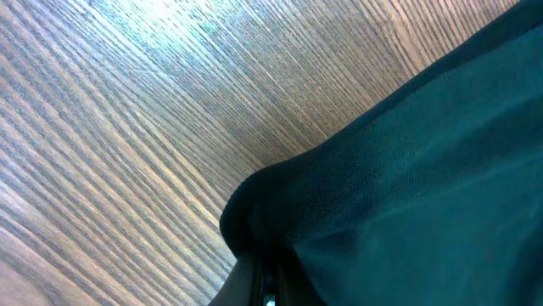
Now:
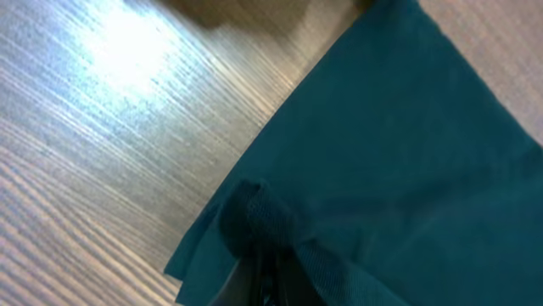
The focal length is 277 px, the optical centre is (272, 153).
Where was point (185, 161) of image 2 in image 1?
[261, 55]
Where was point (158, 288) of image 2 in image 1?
[212, 207]
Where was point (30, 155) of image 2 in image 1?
[69, 16]
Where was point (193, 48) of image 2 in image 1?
out of view
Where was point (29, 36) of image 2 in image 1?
out of view
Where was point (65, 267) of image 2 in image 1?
[111, 165]
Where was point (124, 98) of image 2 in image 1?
out of view
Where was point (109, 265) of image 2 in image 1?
[160, 172]
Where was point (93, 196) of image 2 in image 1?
[145, 84]
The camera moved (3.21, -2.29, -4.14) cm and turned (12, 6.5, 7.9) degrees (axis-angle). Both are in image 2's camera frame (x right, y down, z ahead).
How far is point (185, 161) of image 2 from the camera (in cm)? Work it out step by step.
In image 1: (261, 55)
Lens distortion: small
With the camera's turn undone = (261, 55) rotated by (-12, -6.5, -7.9) degrees = (221, 120)
Shift in y = 120 - 161 = -41 px
Pixels from centre = 120 - 153 = -33 px
Depth = (focal length * move down - pixels from centre * move ahead) / shift = (277 * (-2.29) - (-33) * (-4.14)) / (-41) = (-634.33 - 136.62) / (-41) = -770.95 / (-41) = 18.8 cm
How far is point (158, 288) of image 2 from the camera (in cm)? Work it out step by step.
In image 1: (212, 207)
Lens distortion: small
With the camera's turn undone = (212, 207) rotated by (-12, -6.5, -7.9) degrees = (186, 285)
Shift in x = 186 - 158 = 28 px
Pixels from centre = 186 - 272 = -86 px
Depth = (focal length * move right - pixels from centre * move ahead) / shift = (277 * 3.21 - (-86) * (-4.14)) / 28 = (889.17 - 356.04) / 28 = 533.13 / 28 = 19.0 cm
